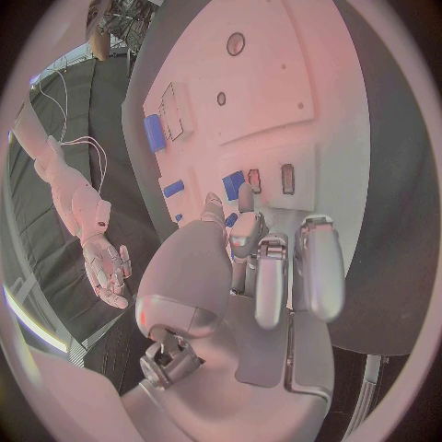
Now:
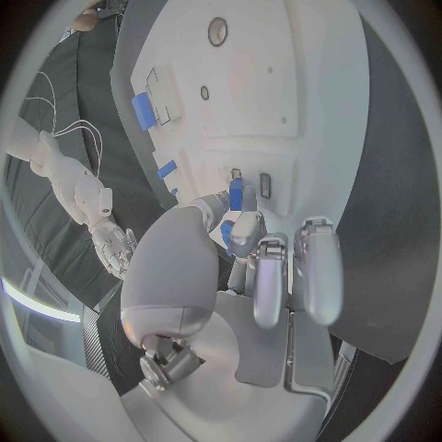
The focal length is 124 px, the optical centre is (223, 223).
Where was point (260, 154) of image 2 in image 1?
[279, 146]
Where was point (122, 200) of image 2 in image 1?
[122, 236]
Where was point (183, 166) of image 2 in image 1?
[191, 184]
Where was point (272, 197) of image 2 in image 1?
[296, 191]
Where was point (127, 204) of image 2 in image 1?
[127, 242]
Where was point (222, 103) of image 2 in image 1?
[239, 104]
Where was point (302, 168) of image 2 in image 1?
[321, 151]
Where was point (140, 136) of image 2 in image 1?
[146, 166]
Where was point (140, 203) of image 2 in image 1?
[140, 242]
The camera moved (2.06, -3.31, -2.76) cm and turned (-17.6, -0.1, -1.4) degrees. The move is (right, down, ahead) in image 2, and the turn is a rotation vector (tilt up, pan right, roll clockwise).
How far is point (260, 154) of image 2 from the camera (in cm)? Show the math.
Same point in image 1: (279, 146)
Lens distortion: too large to triangulate
Depth by eye ≈ 10.9 cm
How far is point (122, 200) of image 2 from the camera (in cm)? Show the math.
Same point in image 1: (122, 236)
Lens distortion: too large to triangulate
Depth by eye ≈ 84.2 cm
